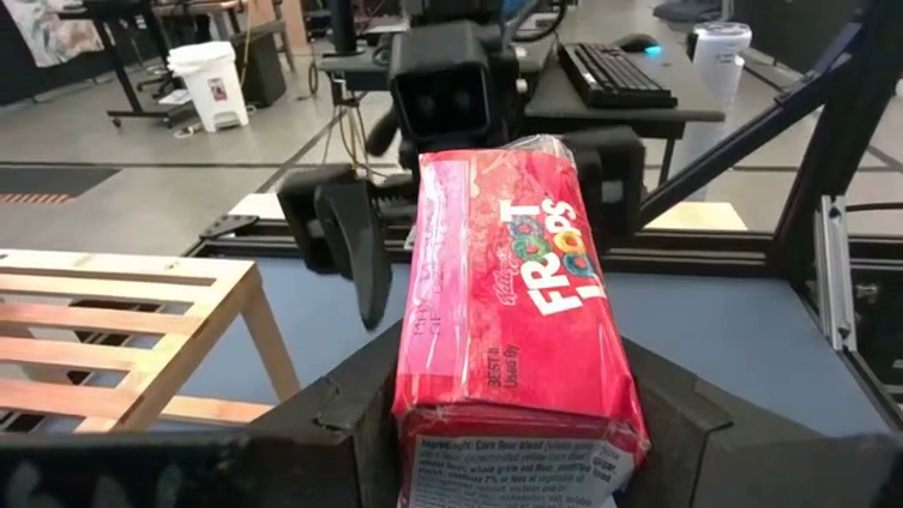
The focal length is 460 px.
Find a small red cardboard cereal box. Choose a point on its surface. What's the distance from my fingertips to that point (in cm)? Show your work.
Where the fingertips would meet: pixel (498, 338), depth ≈ 11.0 cm
Small red cardboard cereal box: pixel (515, 408), depth ≈ 6.9 cm
Ahead = object depth − fingertip depth = 6.9 − 11.0 = -4.1 cm
Right of the fingertips ≈ -0.1 cm
Down from the fingertips ≈ 0.4 cm
Distance = √(ahead² + right² + down²) = √((-4.1)² + (-0.1)² + 0.4²) = 4.1 cm
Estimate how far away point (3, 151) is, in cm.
353.3
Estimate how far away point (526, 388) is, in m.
0.07
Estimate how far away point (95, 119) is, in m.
4.07
